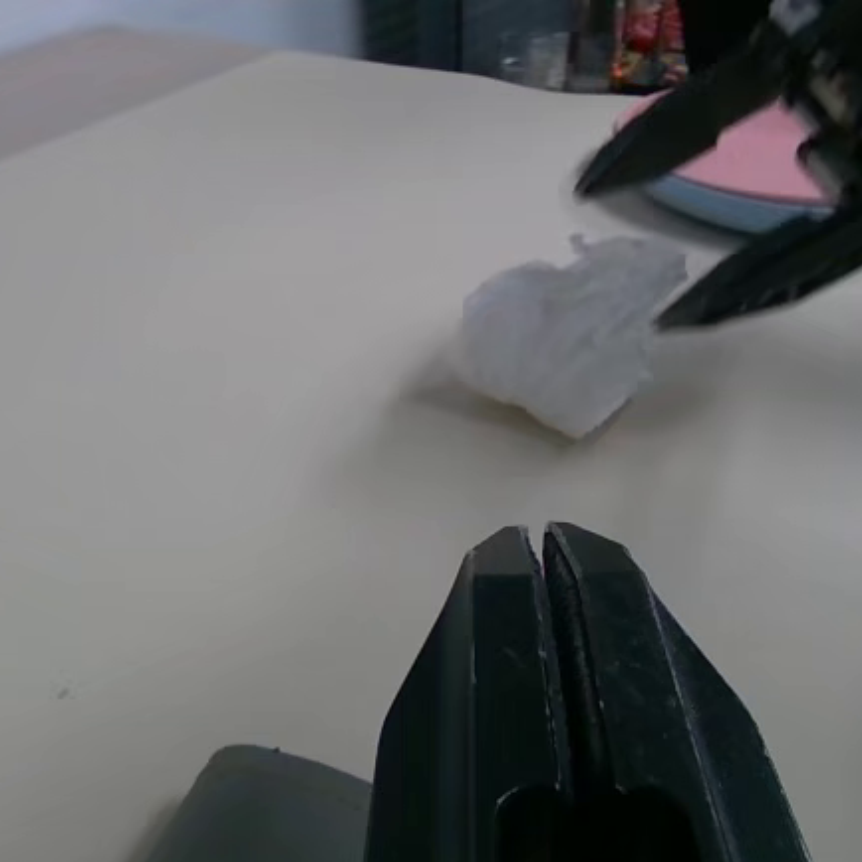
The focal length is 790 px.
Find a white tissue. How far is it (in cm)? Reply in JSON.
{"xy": [553, 342], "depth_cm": 27.5}
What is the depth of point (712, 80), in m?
0.26
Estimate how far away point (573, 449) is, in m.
0.30
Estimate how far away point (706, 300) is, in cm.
23.3
